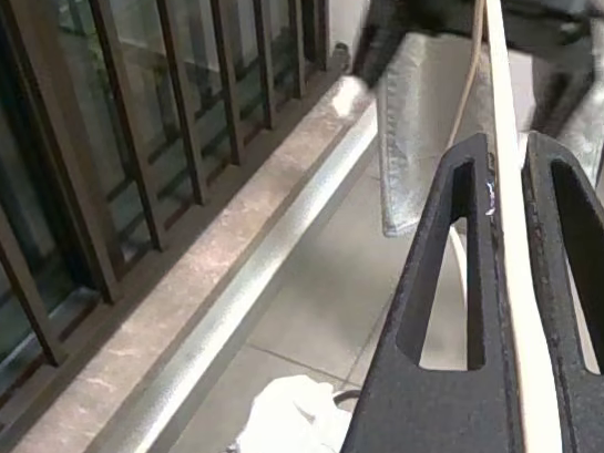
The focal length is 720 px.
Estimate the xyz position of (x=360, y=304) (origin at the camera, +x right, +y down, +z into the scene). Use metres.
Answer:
(0.135, 0.175, 1.647)

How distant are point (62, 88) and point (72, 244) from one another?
10.87 inches

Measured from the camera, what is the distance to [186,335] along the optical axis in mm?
1328

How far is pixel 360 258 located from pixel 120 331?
0.630m

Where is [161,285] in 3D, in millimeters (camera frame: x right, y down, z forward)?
(-242, 103, 1357)

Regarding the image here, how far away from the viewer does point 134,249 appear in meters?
1.351

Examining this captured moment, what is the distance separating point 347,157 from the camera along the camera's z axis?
1.787m

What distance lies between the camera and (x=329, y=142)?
1.628 m

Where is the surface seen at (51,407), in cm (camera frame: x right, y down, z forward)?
(-37.1, 27.3, 120.0)

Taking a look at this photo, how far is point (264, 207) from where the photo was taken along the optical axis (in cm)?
148.8

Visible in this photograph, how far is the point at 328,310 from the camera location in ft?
5.360

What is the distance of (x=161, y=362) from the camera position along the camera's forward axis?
1284 millimetres

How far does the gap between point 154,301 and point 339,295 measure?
0.470m

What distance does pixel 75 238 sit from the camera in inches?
46.46

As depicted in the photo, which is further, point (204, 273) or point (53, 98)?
point (204, 273)

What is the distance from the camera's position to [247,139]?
1.513m

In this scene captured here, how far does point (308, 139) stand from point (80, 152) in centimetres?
62.9

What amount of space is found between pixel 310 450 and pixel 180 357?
1.336ft

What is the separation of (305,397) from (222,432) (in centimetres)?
41.9
